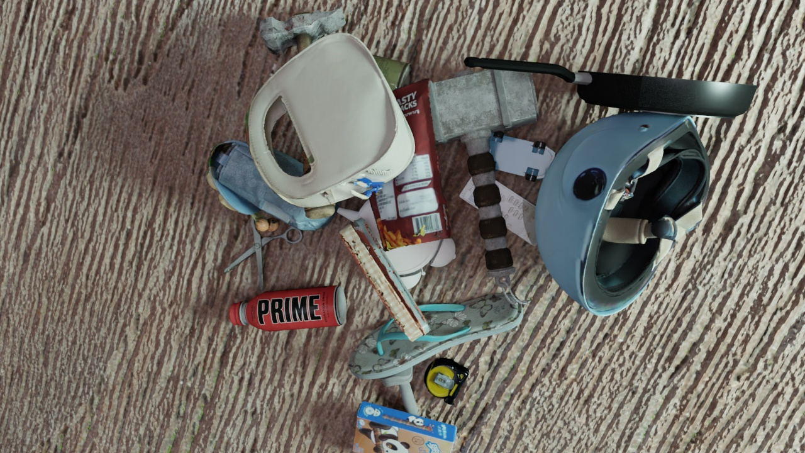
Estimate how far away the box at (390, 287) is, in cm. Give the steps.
Endpoints: (349, 225), (421, 335)
Actual size ~ 18.0 cm
Size in pixels = sqrt((421 - 349)**2 + (335 - 225)**2) = 131 px
Focal length ~ 580 px
Depth = focal length * actual size / size in pixels = 580 * 18.0 / 131 = 79.7 cm
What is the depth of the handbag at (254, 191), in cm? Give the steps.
Endpoints: (207, 172), (335, 209)
Actual size ~ 19.5 cm
Size in pixels = sqrt((335 - 207)**2 + (209 - 172)**2) = 133 px
Depth = focal length * actual size / size in pixels = 580 * 19.5 / 133 = 85.0 cm
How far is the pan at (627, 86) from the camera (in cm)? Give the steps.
Endpoints: (466, 66), (753, 97)
Actual size ~ 35.2 cm
Size in pixels = sqrt((753 - 466)**2 + (97 - 66)**2) = 289 px
Depth = focal length * actual size / size in pixels = 580 * 35.2 / 289 = 70.6 cm
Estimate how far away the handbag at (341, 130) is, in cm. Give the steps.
Endpoints: (288, 60), (364, 199)
Actual size ~ 20.1 cm
Size in pixels = sqrt((364 - 288)**2 + (199 - 60)**2) = 158 px
Depth = focal length * actual size / size in pixels = 580 * 20.1 / 158 = 73.8 cm
